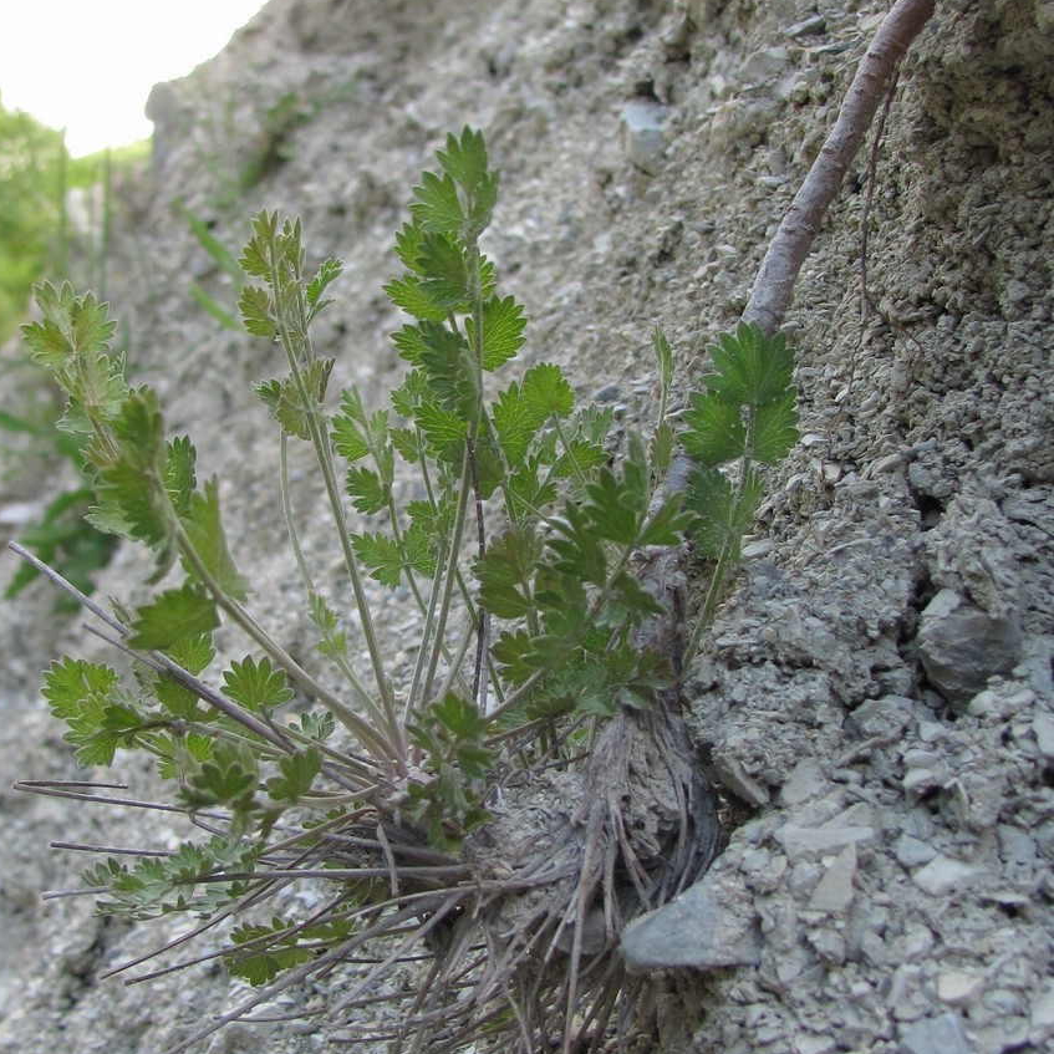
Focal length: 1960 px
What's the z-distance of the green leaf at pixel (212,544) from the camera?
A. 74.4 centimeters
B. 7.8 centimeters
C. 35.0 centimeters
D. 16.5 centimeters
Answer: C
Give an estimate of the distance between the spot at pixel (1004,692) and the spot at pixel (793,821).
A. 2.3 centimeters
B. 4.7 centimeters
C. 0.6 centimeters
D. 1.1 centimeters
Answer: B
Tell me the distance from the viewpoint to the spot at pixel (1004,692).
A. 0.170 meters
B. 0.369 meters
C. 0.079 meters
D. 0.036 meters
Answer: B
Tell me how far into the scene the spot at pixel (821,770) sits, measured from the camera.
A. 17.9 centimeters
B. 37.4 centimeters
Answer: B
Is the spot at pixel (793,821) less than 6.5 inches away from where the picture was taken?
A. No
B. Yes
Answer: A
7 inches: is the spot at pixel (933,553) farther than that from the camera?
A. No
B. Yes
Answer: B
